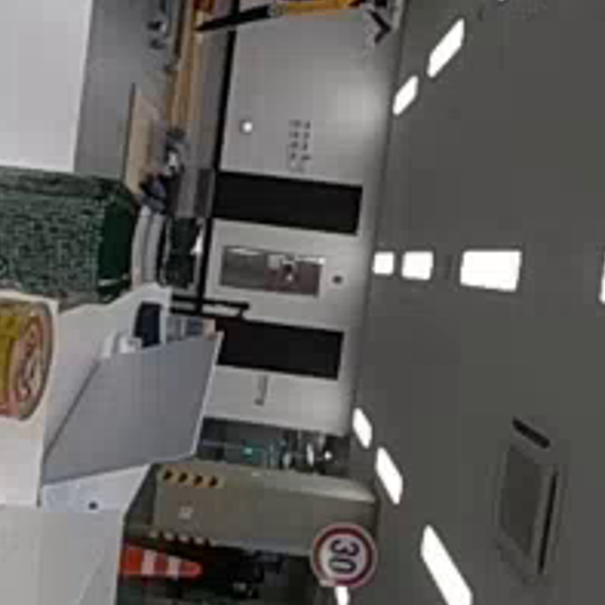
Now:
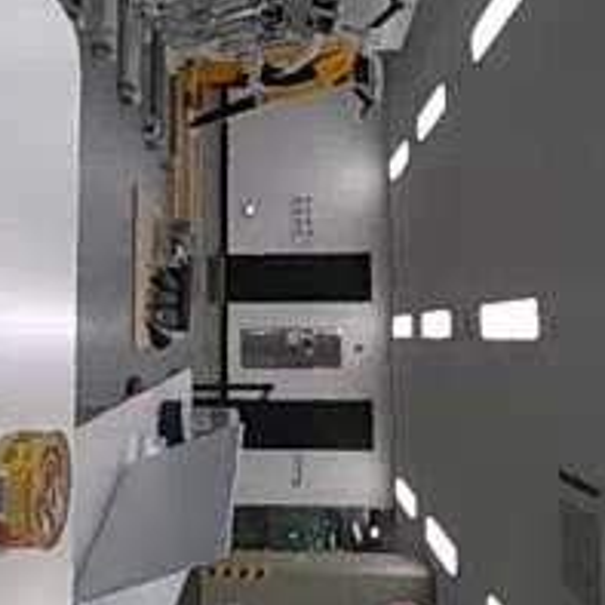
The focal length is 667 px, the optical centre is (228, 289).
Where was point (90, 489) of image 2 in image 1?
[63, 378]
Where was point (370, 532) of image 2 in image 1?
[322, 456]
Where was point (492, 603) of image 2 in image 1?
[429, 533]
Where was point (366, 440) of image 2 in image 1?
[332, 369]
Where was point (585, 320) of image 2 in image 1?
[562, 277]
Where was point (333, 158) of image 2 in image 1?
[339, 83]
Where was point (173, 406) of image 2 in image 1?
[152, 309]
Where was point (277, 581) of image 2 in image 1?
[229, 491]
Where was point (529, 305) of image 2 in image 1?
[512, 257]
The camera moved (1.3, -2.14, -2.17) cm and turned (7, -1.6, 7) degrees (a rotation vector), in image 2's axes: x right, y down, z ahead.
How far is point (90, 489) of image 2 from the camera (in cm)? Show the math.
Same point in image 1: (63, 378)
Lens distortion: small
Corrected for the turn = (63, 378) rotated by (-7, 1.6, -7) degrees = (96, 481)
Disparity in y = 481 - 489 = -8 px, too small to triangulate
Depth by eye ≈ 105.2 cm
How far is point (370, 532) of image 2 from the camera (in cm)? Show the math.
Same point in image 1: (322, 456)
Lens distortion: small
Corrected for the turn = (322, 456) rotated by (-7, 1.6, -7) degrees = (371, 532)
Disparity in x = 371 - 370 = 1 px, too small to triangulate
Depth by eye ≈ 1061.5 cm
